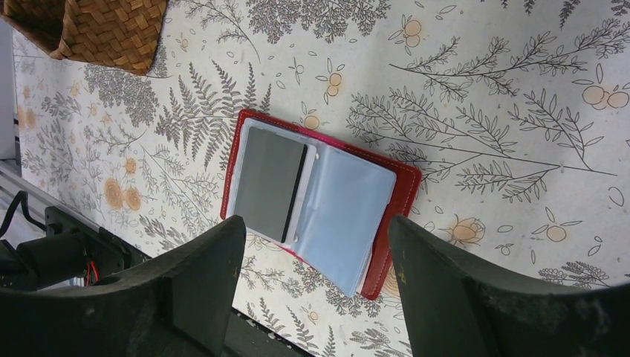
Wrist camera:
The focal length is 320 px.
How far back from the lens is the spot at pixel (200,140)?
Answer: 309 mm.
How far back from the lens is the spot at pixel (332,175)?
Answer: 236 mm.
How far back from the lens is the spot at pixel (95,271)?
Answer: 427 mm.
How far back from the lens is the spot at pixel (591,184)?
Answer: 171 mm.
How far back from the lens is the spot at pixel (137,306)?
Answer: 62 mm.
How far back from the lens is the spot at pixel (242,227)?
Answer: 143 mm.
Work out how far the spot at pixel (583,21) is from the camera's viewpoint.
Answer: 163 mm.
